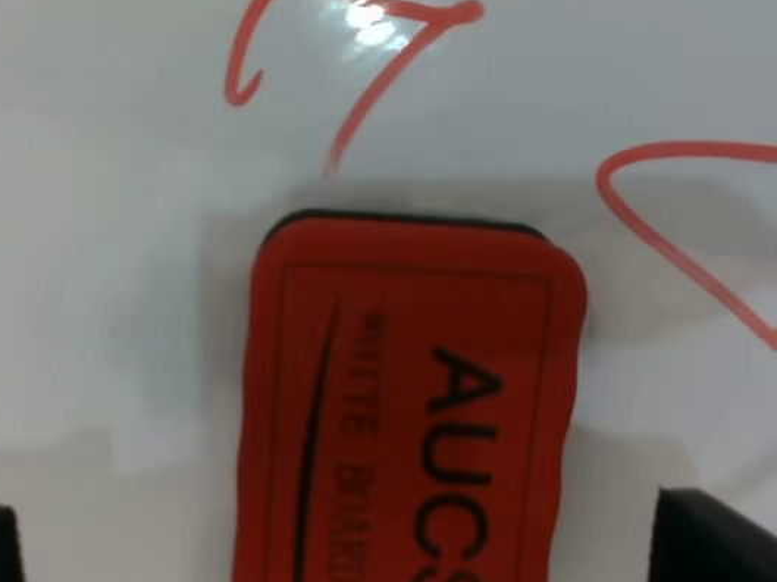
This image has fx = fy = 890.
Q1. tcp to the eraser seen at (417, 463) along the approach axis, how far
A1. Roughly 0.039 m ahead of the tips.

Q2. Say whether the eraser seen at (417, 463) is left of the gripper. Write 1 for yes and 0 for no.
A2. 0

